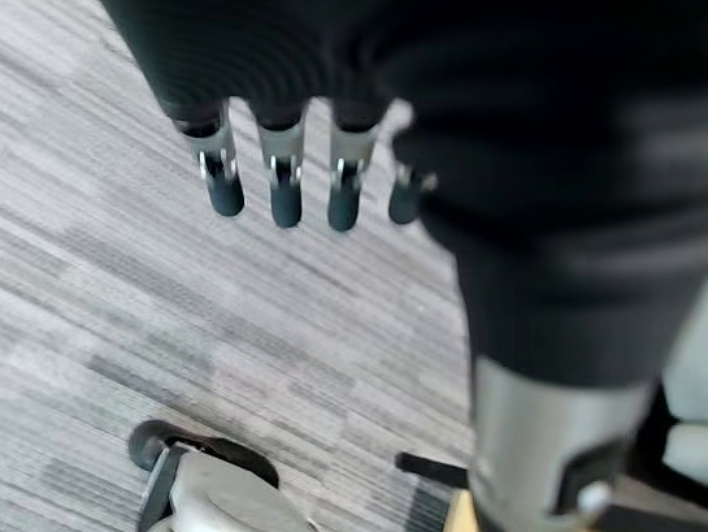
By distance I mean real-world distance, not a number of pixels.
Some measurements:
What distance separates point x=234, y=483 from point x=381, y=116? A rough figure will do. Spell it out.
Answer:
eleven inches
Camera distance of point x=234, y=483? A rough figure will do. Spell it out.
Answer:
eleven inches
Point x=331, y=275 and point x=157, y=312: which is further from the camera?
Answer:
point x=331, y=275
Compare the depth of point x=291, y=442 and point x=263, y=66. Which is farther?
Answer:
point x=291, y=442
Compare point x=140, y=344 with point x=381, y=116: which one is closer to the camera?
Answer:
point x=381, y=116
